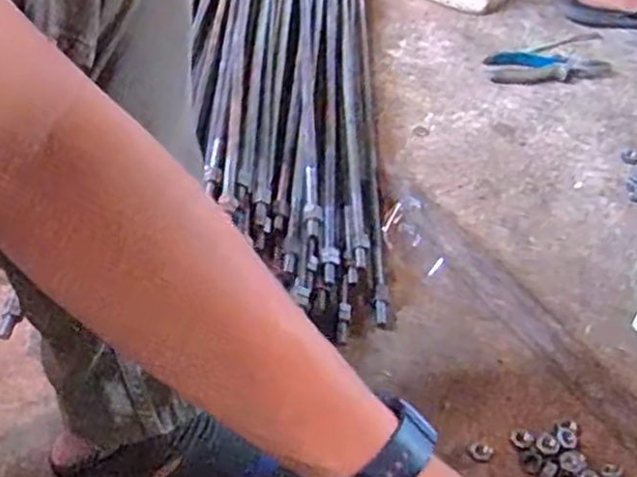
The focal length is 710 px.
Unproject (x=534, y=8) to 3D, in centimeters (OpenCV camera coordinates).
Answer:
(34.5, -36.9, 117.5)

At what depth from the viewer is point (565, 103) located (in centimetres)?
101.1

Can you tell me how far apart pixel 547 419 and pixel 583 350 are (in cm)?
9.5

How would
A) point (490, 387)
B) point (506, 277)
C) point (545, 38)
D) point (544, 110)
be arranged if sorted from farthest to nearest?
point (545, 38)
point (544, 110)
point (506, 277)
point (490, 387)

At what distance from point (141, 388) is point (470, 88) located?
0.705m

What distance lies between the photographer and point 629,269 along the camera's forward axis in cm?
80.8

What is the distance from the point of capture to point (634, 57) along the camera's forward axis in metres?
1.100

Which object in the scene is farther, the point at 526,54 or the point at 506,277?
the point at 526,54

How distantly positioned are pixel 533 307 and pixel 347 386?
49.9 centimetres

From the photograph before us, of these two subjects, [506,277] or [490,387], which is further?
[506,277]

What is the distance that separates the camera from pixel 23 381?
66.2 cm

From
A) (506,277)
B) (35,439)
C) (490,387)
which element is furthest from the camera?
(506,277)

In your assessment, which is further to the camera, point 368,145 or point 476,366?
point 368,145

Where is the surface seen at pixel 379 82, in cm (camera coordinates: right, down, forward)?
(8.8, -22.8, 105.5)

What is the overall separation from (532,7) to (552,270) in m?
0.557

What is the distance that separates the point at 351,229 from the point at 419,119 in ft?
0.968

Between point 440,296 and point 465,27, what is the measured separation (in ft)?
1.794

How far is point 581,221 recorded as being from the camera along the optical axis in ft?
2.834

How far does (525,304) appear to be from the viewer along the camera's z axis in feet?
2.510

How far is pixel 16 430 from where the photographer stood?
627 mm

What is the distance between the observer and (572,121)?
3.224 feet

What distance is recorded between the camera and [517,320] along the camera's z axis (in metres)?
0.751

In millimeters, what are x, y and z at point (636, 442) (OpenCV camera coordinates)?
(291, 188, 661)
